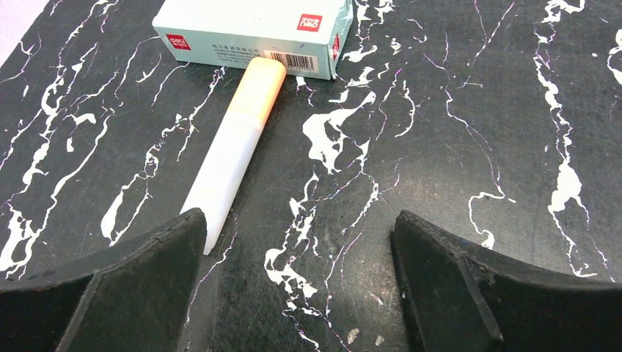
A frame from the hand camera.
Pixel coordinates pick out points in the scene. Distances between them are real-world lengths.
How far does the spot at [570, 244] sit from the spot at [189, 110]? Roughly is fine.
around 218mm
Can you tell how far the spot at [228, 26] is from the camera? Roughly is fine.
around 184mm
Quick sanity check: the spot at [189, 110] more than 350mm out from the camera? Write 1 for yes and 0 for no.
0
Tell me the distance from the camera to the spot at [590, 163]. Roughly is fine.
around 159mm
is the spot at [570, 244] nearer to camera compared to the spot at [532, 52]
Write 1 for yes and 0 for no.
1
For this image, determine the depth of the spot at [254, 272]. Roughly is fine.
around 157mm
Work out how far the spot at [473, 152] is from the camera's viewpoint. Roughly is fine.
around 168mm
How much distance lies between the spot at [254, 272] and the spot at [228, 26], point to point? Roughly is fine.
around 139mm
